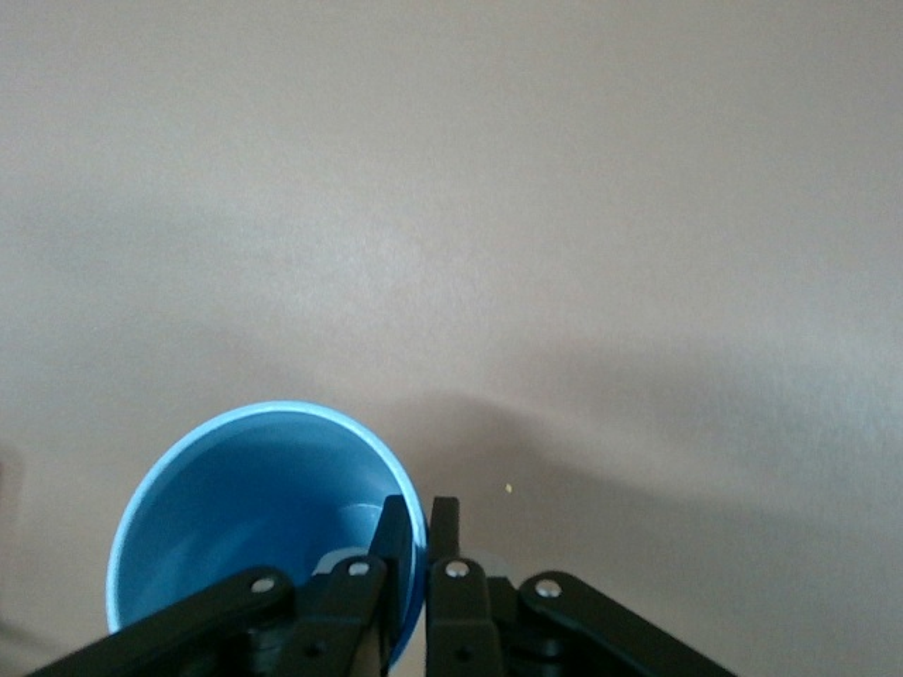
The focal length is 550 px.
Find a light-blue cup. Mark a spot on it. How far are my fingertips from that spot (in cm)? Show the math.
Where the fingertips would meet: pixel (421, 551), depth: about 16.4 cm
Light-blue cup: pixel (280, 485), depth: about 18.9 cm
Forward = object depth - fingertip depth = 18.9 - 16.4 = 2.5 cm
Right of the fingertips: about -5.1 cm
Down from the fingertips: about -1.3 cm
Straight-line distance = sqrt(forward^2 + right^2 + down^2) = sqrt(2.5^2 + (-5.1)^2 + (-1.3)^2) = 5.8 cm
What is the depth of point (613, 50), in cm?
24.8
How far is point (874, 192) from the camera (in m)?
0.235
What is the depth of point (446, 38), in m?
0.258
